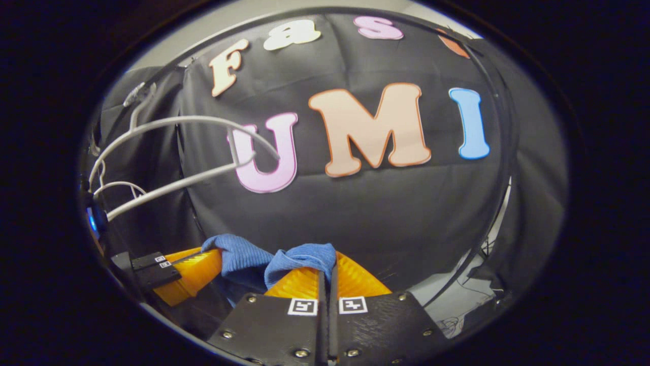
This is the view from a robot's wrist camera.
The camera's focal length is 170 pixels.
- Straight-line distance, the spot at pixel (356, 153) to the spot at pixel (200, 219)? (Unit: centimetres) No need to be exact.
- 81 cm
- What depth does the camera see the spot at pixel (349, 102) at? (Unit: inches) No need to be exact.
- 17 in
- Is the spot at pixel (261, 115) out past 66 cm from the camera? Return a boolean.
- false
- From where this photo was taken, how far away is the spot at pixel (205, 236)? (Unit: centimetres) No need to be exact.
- 66 cm
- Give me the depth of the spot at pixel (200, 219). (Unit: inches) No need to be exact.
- 25 in
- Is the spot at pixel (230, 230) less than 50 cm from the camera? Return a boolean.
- false
